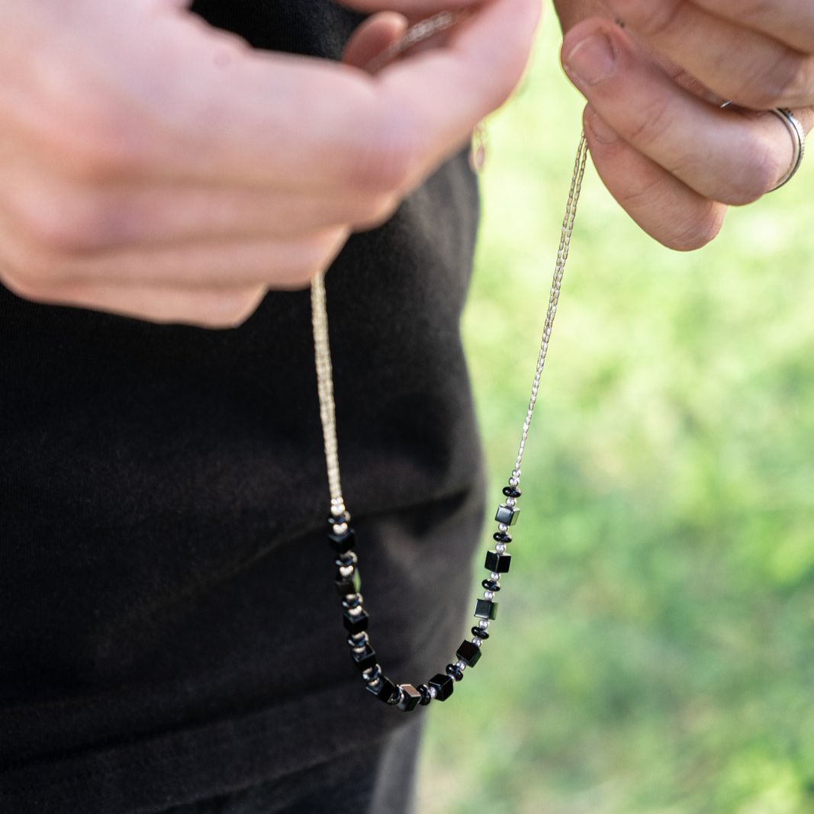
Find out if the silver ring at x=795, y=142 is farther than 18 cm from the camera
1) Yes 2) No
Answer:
1)
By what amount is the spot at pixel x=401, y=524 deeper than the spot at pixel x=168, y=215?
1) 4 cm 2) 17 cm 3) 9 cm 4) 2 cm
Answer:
2)
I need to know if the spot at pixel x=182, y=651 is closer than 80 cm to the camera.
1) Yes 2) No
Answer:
1)
